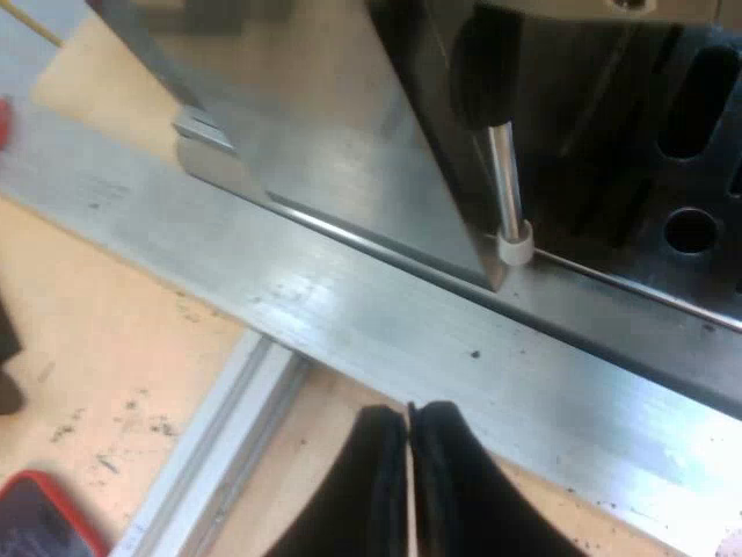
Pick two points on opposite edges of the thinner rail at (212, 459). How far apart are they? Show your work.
Physical size ≈ 3.5 cm
Edge pixels: (180, 440), (245, 479)
Size in the image = √((245 − 180)² + (479 − 440)²) = 76 px
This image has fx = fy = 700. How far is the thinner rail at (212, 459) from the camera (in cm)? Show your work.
Depth = focal length × physical size / size in the image = 700 × 3.5 / 76 = 32.2 cm
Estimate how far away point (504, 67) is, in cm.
16.6
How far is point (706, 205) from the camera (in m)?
0.271
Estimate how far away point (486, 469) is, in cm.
8.7
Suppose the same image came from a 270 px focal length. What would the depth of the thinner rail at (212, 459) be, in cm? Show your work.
Depth = focal length × physical size / size in the image = 270 × 3.5 / 76 = 12.4 cm
